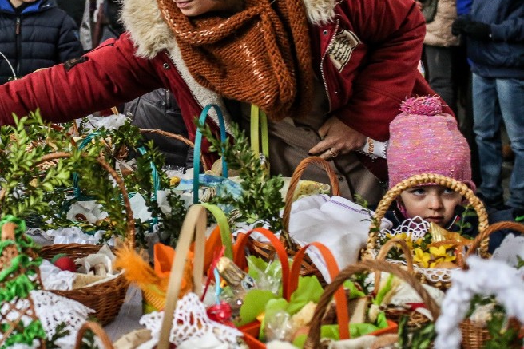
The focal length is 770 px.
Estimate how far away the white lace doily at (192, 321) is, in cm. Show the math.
Opposite edges: (141, 346), (245, 346)
Real size ≈ 16.4 cm
Size in the image = 245 - 141 = 104 px
Distance = focal length × real size / size in the image = 770 × 16.4 / 104 = 121.4 cm
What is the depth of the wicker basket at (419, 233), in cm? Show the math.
Opposite edges: (379, 201), (475, 239)
Real size ≈ 19.6 cm
Size in the image = √((475 - 379)² + (239 - 201)²) = 103 px
Distance = focal length × real size / size in the image = 770 × 19.6 / 103 = 146.5 cm
